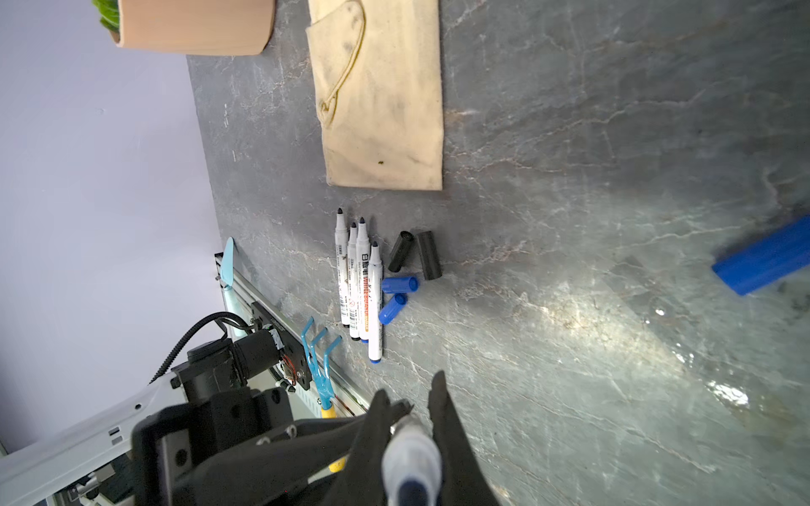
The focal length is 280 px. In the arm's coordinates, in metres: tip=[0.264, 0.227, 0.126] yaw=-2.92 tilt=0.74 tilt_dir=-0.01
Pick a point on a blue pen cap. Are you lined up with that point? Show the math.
Blue pen cap: pixel (395, 285)
Going straight down, the gripper lands at: (529, 285)
Gap right in the image ≈ -0.105 m
Gap up in the image ≈ -0.030 m
Image right, in the arm's axes = (cos(yaw), sin(yaw)) = (cos(-2.92), sin(-2.92)) = (-0.976, -0.220)
Image up, in the arm's axes = (-sin(yaw), cos(yaw)) = (0.220, -0.976)
Move = gap right × image right + gap up × image up = -0.105 × (-0.976, -0.220) + (-0.030) × (0.220, -0.976) = (0.096, 0.052) m
Goal = tip + move = (0.264, 0.227) + (0.096, 0.052) = (0.360, 0.279) m
Length of the move = √(0.096² + 0.052²) = 0.109 m
Lined up (within 0.02 m)? 0.109 ≥ 0.02, so no
